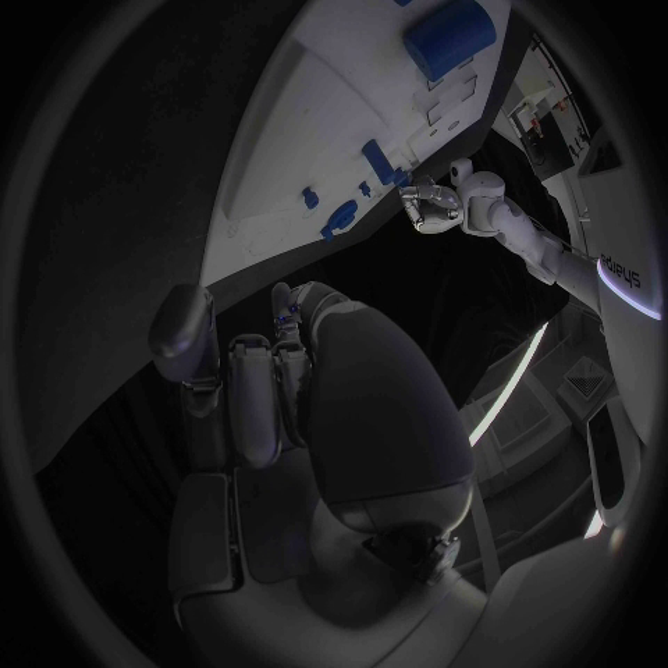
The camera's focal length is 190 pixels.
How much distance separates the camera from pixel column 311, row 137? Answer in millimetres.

91 millimetres

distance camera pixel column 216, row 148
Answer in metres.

0.073 metres

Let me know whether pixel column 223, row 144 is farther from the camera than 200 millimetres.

no

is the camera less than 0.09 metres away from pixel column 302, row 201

no

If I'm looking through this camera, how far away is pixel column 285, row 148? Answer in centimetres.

8.7 centimetres

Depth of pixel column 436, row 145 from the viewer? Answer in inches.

9.2 inches

